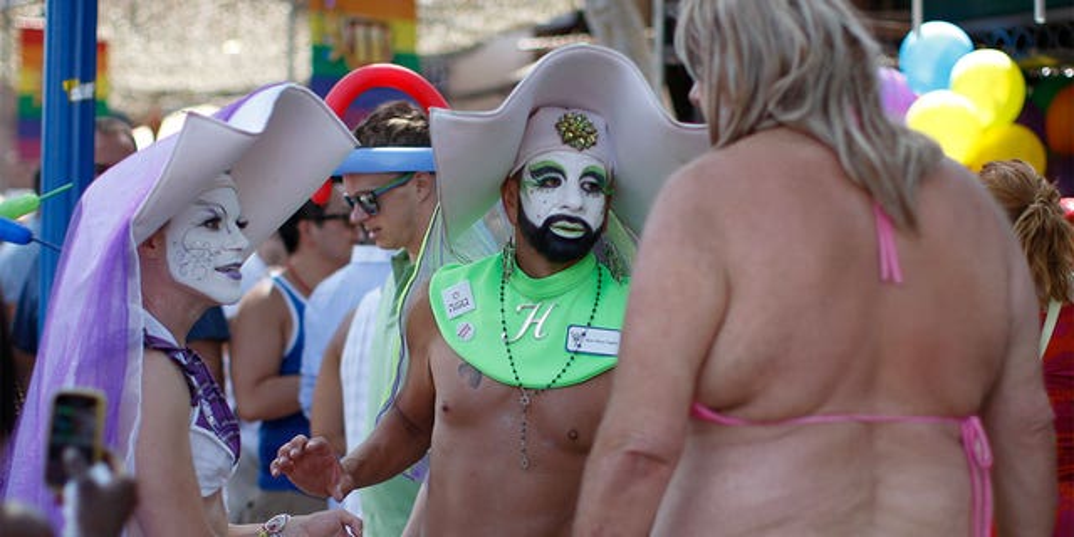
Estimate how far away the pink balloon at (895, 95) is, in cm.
540.6
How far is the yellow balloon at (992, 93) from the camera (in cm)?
533.2
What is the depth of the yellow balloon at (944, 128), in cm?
510.9
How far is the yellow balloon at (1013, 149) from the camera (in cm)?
543.8
